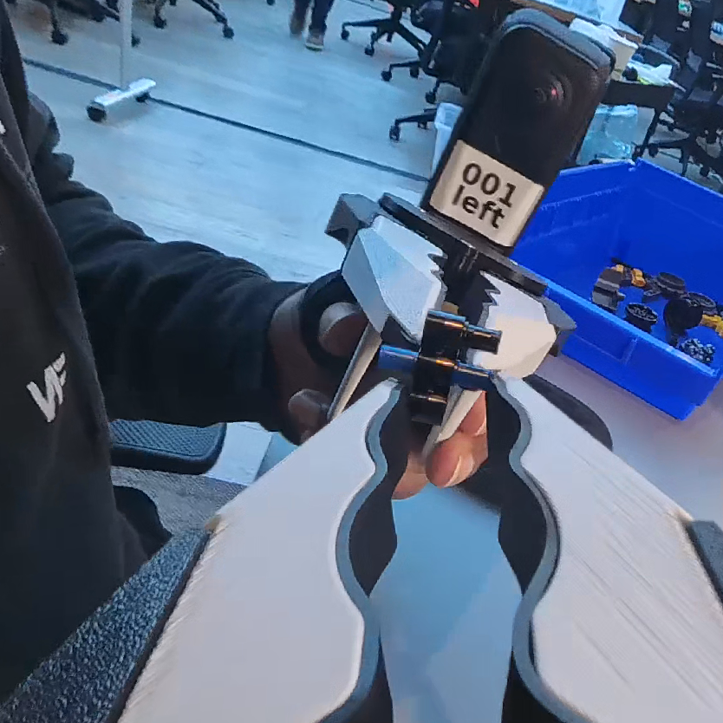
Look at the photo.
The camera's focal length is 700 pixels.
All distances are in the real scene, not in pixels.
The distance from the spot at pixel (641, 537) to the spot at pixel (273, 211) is 2525 millimeters.
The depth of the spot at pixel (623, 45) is 2114 millimeters.
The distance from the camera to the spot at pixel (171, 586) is 85 millimeters.
